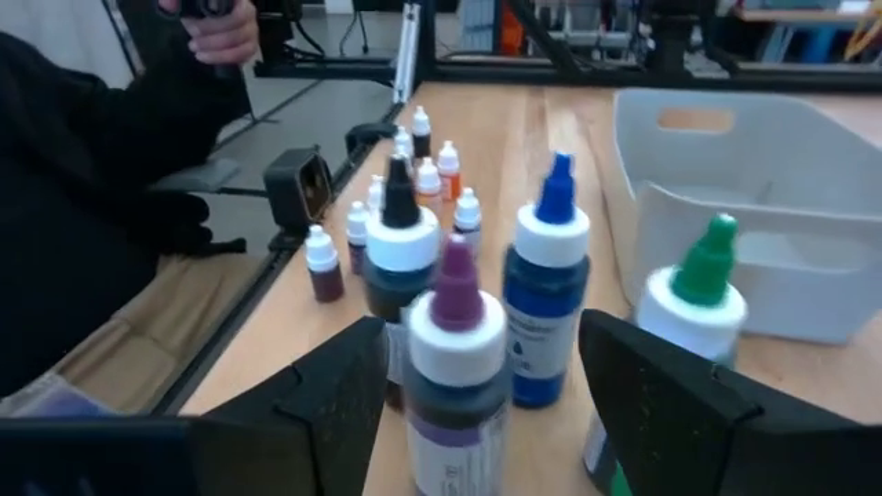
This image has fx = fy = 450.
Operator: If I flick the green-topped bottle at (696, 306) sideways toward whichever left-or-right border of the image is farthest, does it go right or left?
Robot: Left
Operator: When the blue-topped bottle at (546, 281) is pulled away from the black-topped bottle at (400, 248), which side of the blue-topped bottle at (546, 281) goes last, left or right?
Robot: Left
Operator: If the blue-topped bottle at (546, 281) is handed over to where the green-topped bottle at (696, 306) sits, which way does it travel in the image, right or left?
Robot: Right
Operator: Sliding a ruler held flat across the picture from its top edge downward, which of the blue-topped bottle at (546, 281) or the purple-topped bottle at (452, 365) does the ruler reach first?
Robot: The blue-topped bottle
